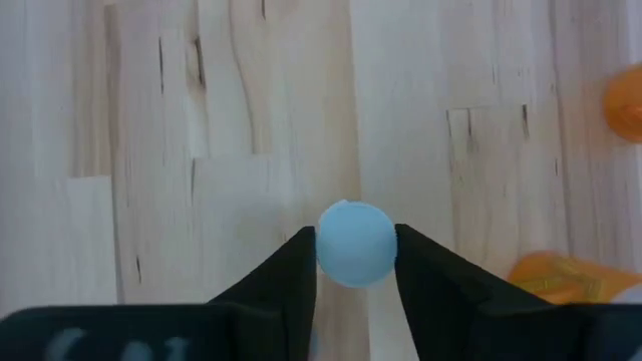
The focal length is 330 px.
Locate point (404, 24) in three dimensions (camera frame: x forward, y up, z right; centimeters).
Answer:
(16.3, 8.1, 4.1)

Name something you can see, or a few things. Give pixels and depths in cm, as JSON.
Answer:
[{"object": "pale cap", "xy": [356, 244], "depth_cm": 9.8}]

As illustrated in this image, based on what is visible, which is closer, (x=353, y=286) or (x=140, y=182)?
(x=353, y=286)

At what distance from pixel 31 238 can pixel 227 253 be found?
0.360 ft

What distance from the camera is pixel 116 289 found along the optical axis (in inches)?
6.74

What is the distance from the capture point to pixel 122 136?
17.2 centimetres

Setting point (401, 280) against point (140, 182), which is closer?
point (401, 280)

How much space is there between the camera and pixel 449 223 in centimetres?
15.9

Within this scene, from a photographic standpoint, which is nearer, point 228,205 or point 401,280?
point 401,280

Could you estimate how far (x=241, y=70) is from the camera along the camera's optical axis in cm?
16.9

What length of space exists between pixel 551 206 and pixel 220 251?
16.6 cm

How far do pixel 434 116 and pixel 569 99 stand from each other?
0.065 m

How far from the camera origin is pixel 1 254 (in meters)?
0.176

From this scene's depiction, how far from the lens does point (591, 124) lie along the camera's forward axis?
15.5 cm

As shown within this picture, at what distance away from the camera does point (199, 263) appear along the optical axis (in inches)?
6.62

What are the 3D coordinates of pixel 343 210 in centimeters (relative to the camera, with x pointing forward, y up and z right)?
(9.9, -0.8, 0.6)

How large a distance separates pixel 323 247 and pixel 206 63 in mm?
125

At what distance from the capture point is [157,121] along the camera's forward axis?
0.562 ft
